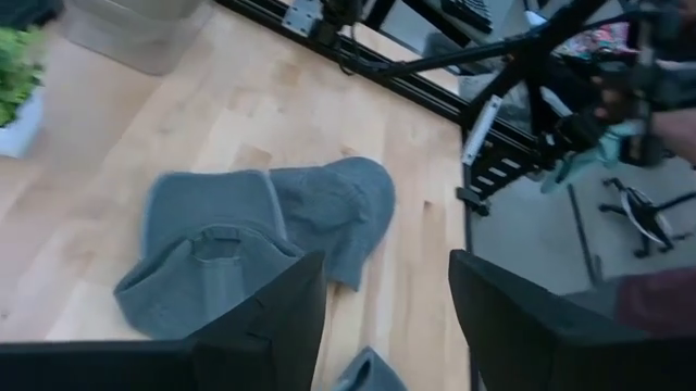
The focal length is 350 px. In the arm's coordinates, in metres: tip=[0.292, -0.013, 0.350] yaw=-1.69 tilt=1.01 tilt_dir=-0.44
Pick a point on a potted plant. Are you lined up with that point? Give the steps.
Potted plant: at (20, 65)
Where the gripper would land, going straight down: (213, 380)
Offset right in the picture ≈ -0.236 m
Offset up in the picture ≈ 0.235 m
Picture right, in the arm's axes = (cos(yaw), sin(yaw)) = (cos(-1.69), sin(-1.69)) = (-0.119, -0.993)
Picture up, in the arm's axes = (-sin(yaw), cos(yaw)) = (0.993, -0.119)
Move = offset right · picture right + offset up · picture up = -0.236 · (-0.119, -0.993) + 0.235 · (0.993, -0.119) = (0.261, 0.206) m
Goal = tip + move = (0.292, -0.013) + (0.261, 0.206) = (0.553, 0.193) m
Length of the move = √(0.261² + 0.206²) = 0.333 m
Lined up (within 0.02 m)? 0.333 ≥ 0.02, so no
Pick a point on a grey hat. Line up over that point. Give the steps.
Grey hat: at (337, 197)
Where the gripper would land, going straight down: (213, 380)
Offset right in the picture ≈ 0.117 m
Offset up in the picture ≈ 0.239 m
Picture right, in the arm's axes = (cos(yaw), sin(yaw)) = (cos(-1.69), sin(-1.69)) = (-0.119, -0.993)
Picture up, in the arm's axes = (-sin(yaw), cos(yaw)) = (0.993, -0.119)
Move = offset right · picture right + offset up · picture up = 0.117 · (-0.119, -0.993) + 0.239 · (0.993, -0.119) = (0.223, -0.145) m
Goal = tip + move = (0.292, -0.013) + (0.223, -0.145) = (0.515, -0.158) m
Length of the move = √(0.223² + (-0.145)²) = 0.266 m
Lined up to begin with (within 0.02 m)? 0.266 ≥ 0.02, so no
